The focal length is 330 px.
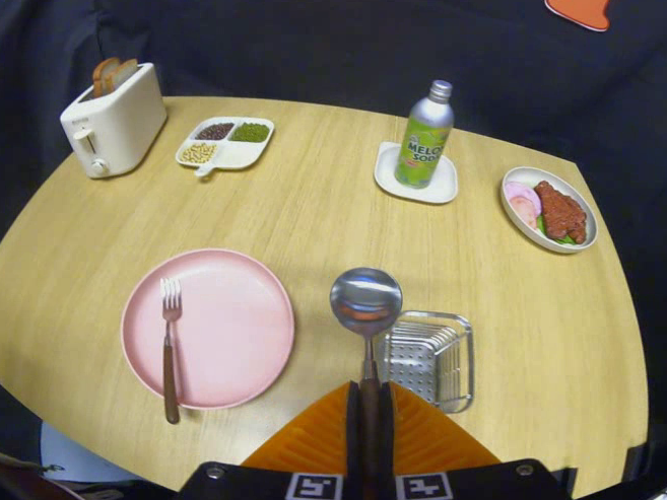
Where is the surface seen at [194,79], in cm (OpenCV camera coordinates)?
(-38.5, -51.5, 72.0)

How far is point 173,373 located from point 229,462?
11.7 cm

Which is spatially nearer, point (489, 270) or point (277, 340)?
point (277, 340)

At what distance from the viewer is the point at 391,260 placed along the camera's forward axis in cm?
41.1

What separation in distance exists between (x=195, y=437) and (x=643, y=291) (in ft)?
3.635

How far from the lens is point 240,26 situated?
0.557 meters

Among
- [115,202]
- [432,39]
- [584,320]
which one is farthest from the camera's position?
[432,39]

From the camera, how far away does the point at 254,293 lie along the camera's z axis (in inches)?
14.39

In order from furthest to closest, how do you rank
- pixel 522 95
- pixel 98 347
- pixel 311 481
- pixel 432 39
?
pixel 522 95 → pixel 432 39 → pixel 98 347 → pixel 311 481

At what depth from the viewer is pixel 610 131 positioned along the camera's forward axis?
1.750 ft

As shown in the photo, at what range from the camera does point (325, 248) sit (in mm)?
416

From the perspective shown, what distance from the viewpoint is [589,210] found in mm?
452

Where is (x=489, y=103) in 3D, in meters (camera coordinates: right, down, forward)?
(0.329, -0.368, 0.598)

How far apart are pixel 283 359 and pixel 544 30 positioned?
760mm

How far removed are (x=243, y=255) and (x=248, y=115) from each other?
393mm

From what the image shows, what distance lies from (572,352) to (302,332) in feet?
1.130

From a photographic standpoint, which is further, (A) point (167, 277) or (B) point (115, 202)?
(B) point (115, 202)

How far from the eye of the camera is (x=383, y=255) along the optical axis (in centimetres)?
41.5

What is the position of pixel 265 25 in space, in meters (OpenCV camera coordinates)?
(-0.165, -0.551, 0.549)

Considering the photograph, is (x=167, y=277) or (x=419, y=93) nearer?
(x=167, y=277)

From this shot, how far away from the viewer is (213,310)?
1.153 ft

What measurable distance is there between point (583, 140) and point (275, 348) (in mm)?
819

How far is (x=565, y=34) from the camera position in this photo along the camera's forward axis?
387 millimetres
